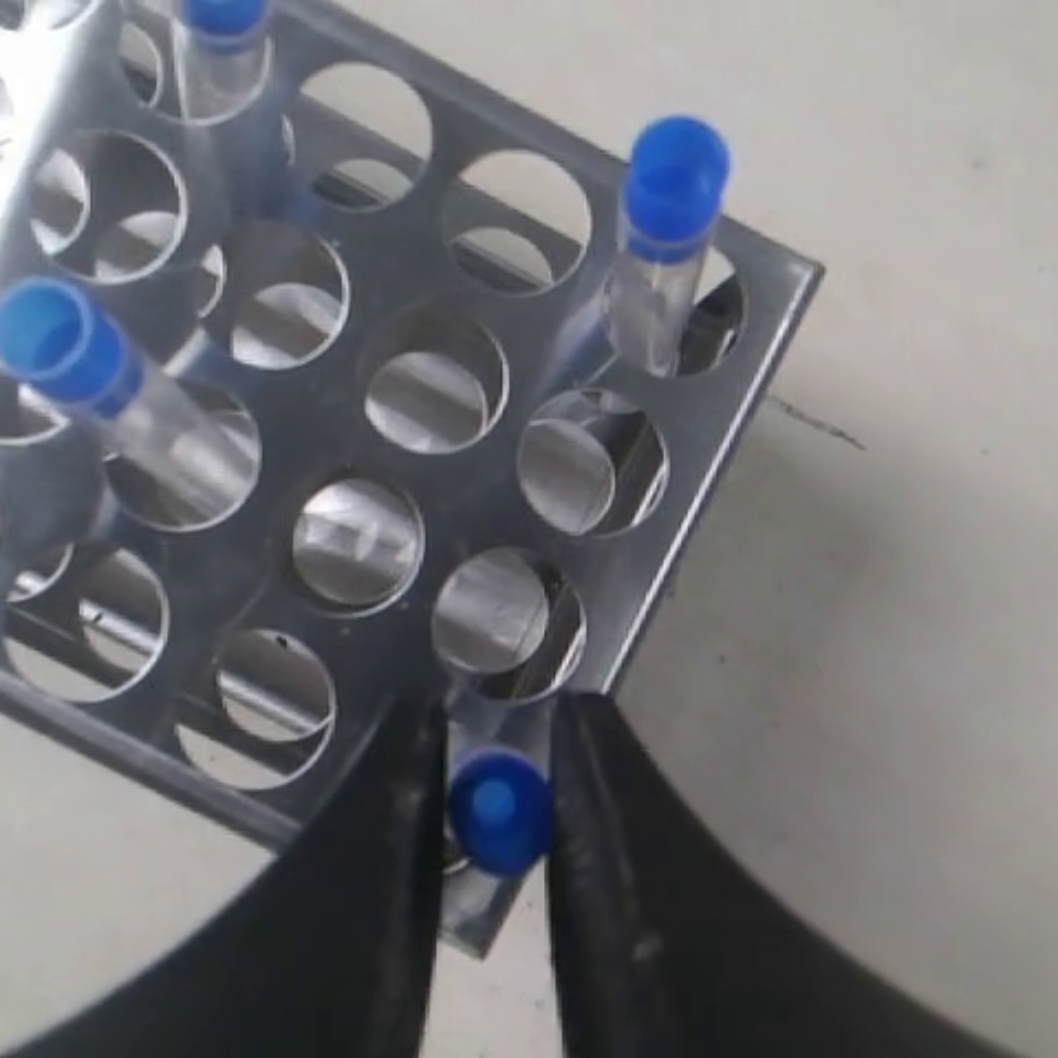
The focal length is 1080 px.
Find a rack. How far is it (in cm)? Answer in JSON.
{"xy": [358, 188], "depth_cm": 16.3}
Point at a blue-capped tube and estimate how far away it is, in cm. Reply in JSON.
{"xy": [501, 812], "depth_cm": 10.9}
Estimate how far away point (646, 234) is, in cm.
12.7
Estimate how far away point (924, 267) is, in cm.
25.5
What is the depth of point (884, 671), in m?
0.24
